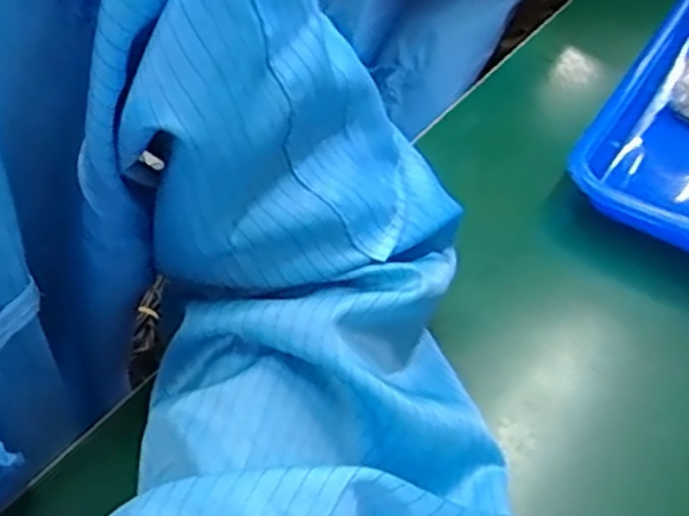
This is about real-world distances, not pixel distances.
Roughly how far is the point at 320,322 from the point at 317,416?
3.5 centimetres

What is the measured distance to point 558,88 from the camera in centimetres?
80.5

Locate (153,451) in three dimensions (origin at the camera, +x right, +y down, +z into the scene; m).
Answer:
(-0.065, 0.065, 0.262)

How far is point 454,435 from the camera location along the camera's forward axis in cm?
29.1

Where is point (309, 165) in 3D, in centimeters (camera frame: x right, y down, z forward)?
(-1.3, -3.2, 27.5)

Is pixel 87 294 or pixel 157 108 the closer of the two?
pixel 157 108

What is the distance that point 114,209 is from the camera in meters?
0.242

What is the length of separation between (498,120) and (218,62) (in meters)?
0.696

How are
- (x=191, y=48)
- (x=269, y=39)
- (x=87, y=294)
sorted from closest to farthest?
(x=191, y=48), (x=269, y=39), (x=87, y=294)

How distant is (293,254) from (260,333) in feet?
0.097

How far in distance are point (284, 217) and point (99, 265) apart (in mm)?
66

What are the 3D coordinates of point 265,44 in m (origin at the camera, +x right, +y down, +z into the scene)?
(-0.023, -0.061, 0.224)

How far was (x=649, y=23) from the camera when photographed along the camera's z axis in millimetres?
762

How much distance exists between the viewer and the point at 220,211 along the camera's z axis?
239 millimetres

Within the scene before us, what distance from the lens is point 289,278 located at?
0.279m

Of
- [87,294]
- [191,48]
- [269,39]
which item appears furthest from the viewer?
[87,294]

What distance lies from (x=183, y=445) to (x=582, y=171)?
0.300 metres

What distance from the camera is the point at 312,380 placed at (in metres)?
0.277

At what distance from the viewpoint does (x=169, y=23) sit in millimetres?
204

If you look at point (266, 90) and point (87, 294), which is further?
point (87, 294)

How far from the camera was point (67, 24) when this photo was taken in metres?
0.215

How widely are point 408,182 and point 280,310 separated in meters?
0.092
